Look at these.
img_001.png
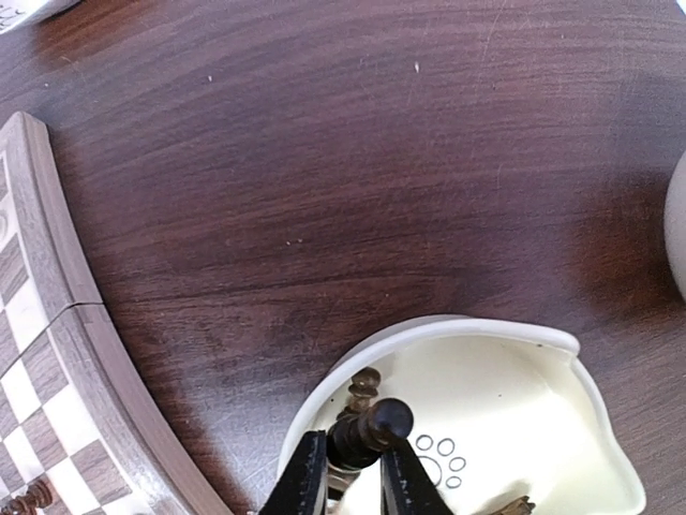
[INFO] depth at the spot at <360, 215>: 155 mm
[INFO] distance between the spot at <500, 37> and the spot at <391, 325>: 161 mm
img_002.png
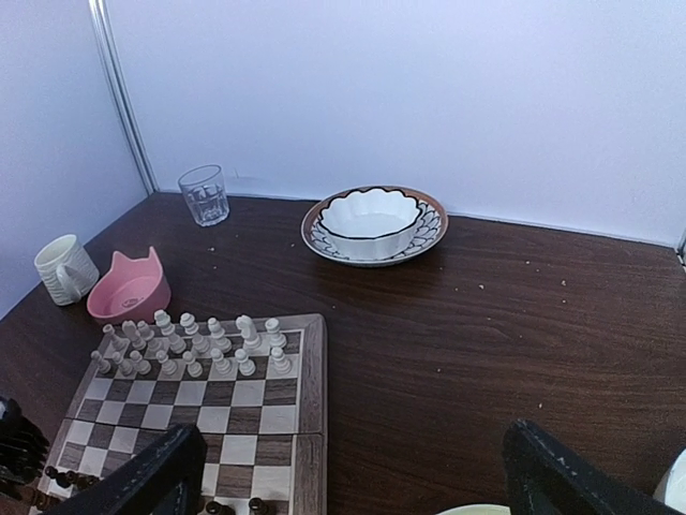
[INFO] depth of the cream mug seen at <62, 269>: 440 mm
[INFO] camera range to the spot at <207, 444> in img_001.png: 147 mm
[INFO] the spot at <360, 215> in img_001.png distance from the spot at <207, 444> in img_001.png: 129 mm
